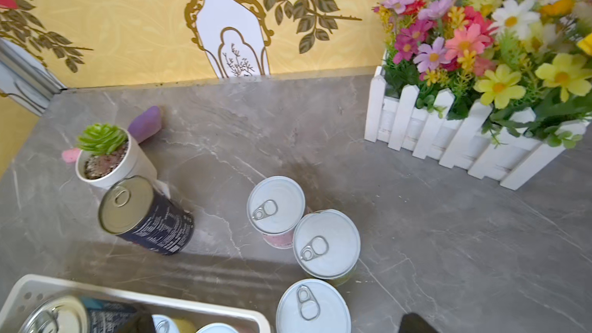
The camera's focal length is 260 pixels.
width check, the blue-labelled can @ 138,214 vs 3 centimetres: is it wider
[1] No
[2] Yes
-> [2]
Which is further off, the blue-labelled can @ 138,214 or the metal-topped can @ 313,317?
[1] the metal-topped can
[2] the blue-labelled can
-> [2]
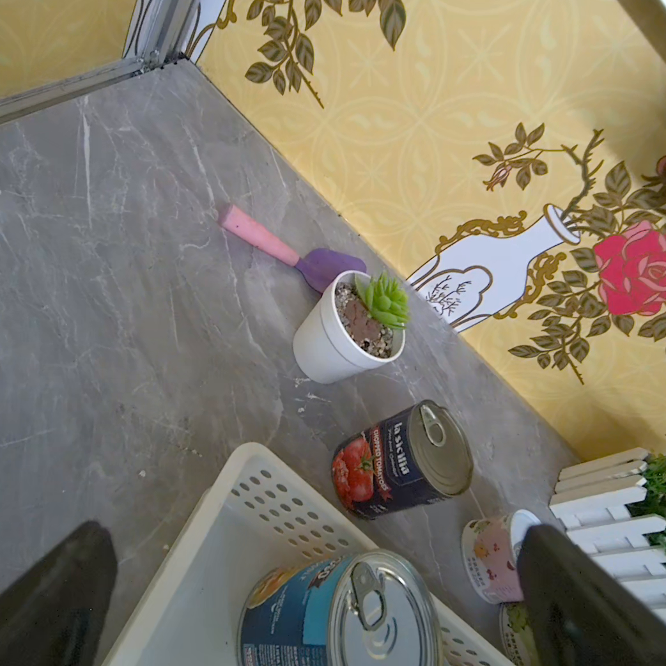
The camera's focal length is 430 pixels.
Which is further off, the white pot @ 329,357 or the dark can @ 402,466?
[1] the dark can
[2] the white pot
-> [2]
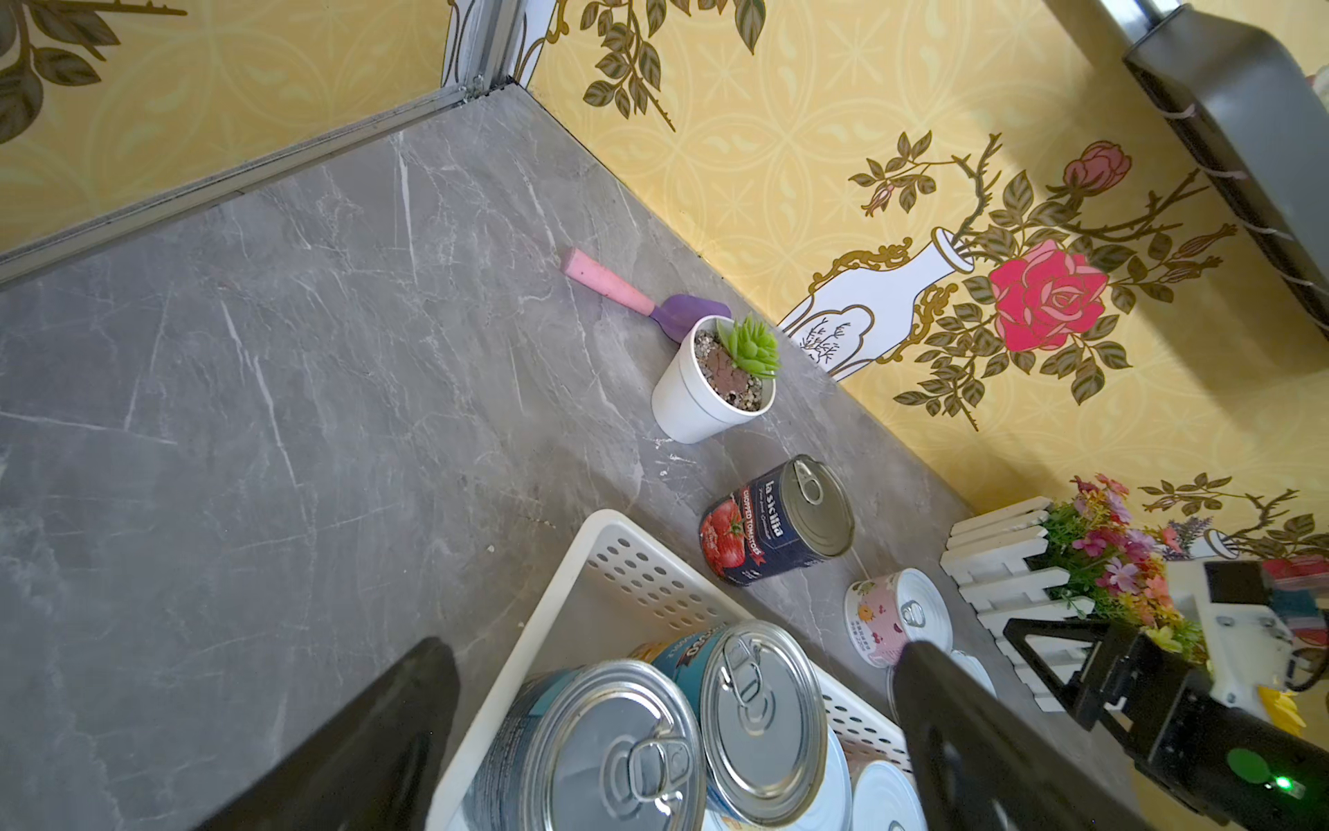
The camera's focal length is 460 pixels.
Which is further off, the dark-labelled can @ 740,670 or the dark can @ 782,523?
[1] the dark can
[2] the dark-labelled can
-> [1]
